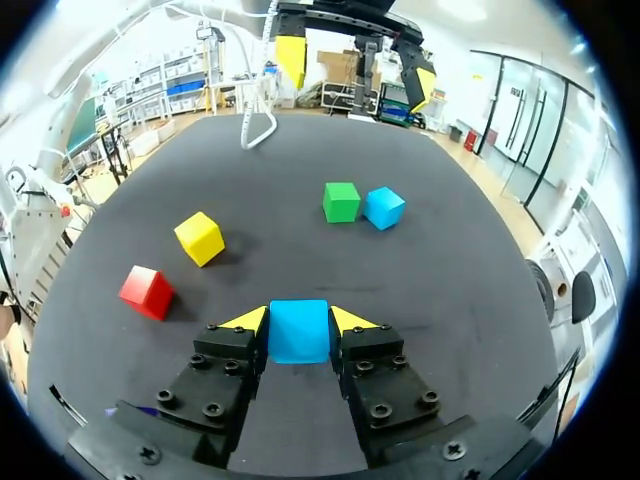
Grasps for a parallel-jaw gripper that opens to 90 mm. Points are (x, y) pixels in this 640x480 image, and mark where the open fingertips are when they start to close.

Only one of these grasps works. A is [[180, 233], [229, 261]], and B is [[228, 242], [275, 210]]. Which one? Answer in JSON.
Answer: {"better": "A", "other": "finger_hits_object"}

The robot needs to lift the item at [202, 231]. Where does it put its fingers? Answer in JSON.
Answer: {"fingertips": [[176, 263], [228, 229]]}

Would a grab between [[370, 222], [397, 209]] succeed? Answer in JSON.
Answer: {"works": true}

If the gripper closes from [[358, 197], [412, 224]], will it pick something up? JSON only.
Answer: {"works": true}

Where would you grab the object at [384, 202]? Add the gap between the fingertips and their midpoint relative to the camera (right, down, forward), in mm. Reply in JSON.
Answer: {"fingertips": [[361, 195], [405, 234]], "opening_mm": 71, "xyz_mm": [84, -21, 221]}

